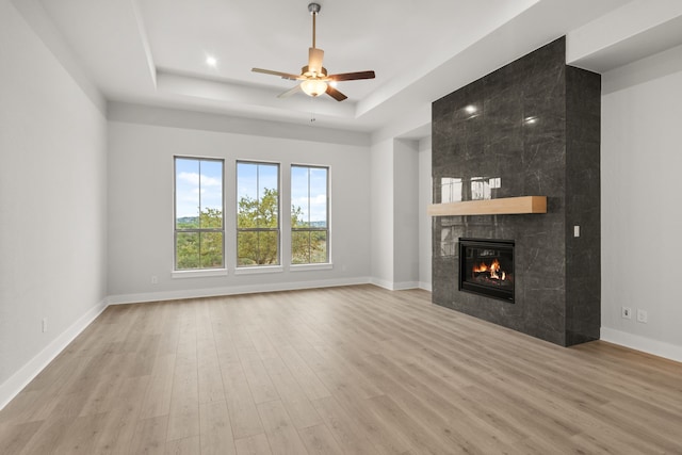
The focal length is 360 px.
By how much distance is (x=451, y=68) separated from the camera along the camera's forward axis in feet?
13.8

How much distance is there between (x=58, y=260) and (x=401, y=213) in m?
4.97

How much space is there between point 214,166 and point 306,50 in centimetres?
269

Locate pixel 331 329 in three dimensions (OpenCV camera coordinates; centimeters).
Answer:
(-10, 117, 407)

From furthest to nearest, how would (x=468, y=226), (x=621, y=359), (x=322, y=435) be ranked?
(x=468, y=226) > (x=621, y=359) > (x=322, y=435)

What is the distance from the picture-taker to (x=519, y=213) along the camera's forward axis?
381 centimetres

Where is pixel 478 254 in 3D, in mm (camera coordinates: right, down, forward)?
(1778, 343, 4598)

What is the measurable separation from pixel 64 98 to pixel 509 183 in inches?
188

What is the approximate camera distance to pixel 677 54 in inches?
123

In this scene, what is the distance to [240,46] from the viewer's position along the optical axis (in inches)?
166

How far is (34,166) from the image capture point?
2.92 m

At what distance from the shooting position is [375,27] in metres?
3.83

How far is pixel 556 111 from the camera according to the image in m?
3.52

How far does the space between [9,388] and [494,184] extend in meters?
4.75

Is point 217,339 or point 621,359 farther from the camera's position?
point 217,339

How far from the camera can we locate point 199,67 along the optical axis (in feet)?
15.8

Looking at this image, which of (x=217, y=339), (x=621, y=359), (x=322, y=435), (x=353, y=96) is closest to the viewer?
(x=322, y=435)

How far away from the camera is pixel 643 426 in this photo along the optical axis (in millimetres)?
2098

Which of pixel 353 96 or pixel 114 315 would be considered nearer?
pixel 114 315

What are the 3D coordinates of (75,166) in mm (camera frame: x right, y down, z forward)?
(-2904, -663, 3896)

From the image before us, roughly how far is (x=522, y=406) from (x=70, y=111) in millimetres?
4887

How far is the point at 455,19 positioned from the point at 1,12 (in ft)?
12.2

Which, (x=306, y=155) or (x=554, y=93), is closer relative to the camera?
(x=554, y=93)
